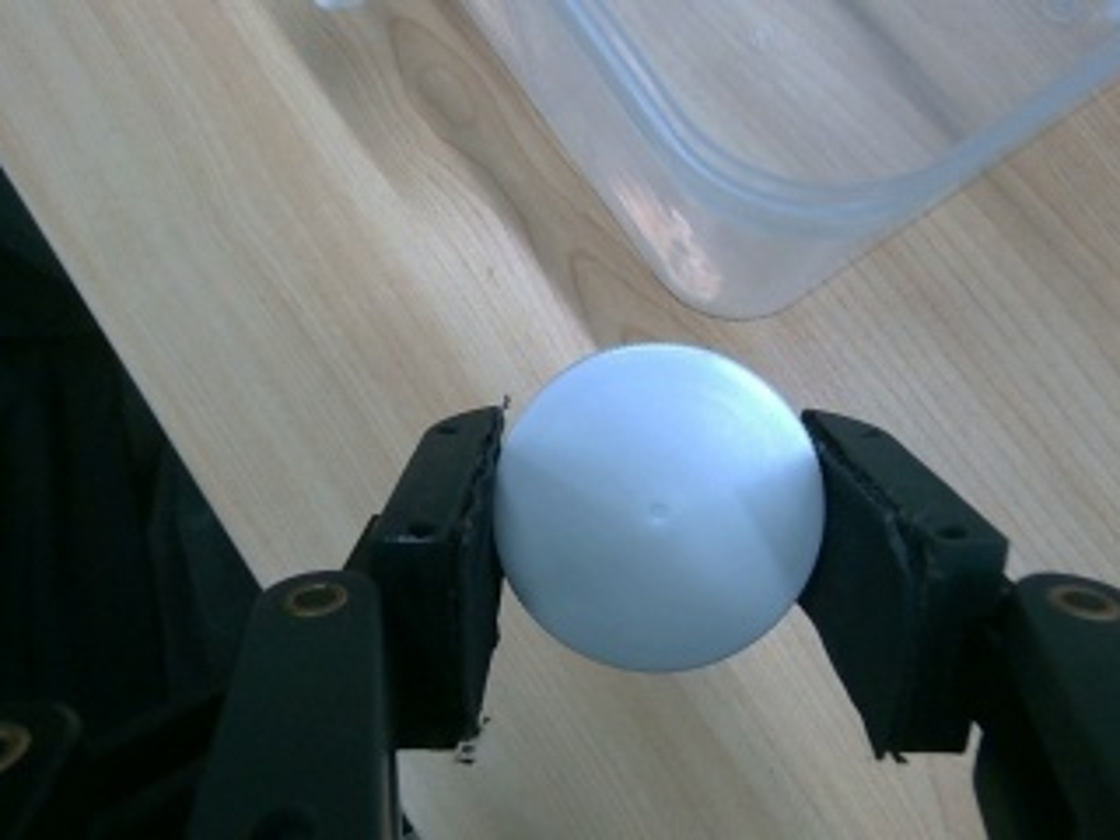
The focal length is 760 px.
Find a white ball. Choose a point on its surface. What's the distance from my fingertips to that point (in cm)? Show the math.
Where the fingertips would meet: at (643, 463), depth ≈ 11.2 cm
White ball: at (659, 474), depth ≈ 8.5 cm
Ahead = object depth - fingertip depth = 8.5 - 11.2 = -2.7 cm
Right of the fingertips ≈ 0.0 cm
Down from the fingertips ≈ 0.0 cm
Straight-line distance = sqrt(ahead^2 + right^2 + down^2) = sqrt((-2.7)^2 + 0.0^2 + 0.0^2) = 2.7 cm
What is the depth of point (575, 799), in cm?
21.5
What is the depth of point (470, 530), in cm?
7.7
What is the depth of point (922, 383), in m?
0.221
